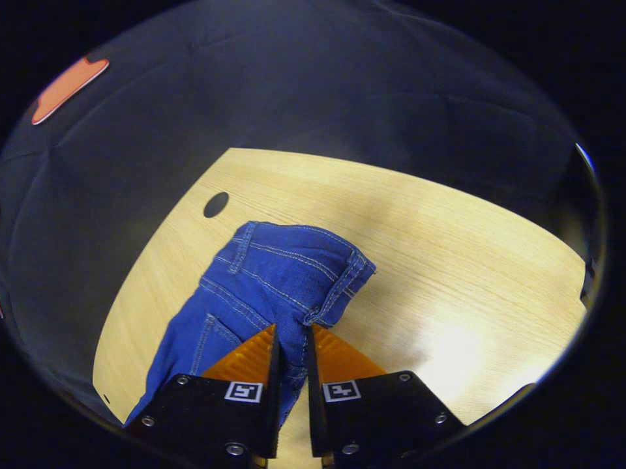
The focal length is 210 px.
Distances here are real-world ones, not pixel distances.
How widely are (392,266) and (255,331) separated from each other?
0.132m

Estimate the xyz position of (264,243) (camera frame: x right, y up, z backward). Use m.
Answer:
(-0.047, -0.010, -0.199)

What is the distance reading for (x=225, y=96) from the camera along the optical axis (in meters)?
0.310

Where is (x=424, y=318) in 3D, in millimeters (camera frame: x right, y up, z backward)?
(91, -74, -136)

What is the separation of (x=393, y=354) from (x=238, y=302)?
5.68 inches

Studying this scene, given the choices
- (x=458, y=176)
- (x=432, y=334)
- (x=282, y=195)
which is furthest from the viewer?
(x=458, y=176)

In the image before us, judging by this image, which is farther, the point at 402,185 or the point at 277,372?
the point at 402,185

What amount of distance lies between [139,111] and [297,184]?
311mm

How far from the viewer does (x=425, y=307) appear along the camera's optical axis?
0.462 ft

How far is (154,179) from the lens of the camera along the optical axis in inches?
11.67

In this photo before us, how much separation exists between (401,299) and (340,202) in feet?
0.436

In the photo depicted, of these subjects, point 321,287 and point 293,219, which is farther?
point 293,219

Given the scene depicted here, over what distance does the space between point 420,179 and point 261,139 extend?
392mm

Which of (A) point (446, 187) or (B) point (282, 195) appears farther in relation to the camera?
(B) point (282, 195)

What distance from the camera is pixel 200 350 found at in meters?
0.156

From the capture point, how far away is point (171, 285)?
0.247m

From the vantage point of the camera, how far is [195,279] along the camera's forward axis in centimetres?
23.6

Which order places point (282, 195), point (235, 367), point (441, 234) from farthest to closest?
point (282, 195) > point (441, 234) > point (235, 367)

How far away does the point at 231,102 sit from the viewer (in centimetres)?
33.2

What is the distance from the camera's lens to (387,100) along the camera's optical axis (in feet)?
1.359

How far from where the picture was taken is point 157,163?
0.284 m

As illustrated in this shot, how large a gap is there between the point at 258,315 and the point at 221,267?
8.0cm

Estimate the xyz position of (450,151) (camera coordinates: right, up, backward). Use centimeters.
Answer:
(46.3, 30.7, -52.3)
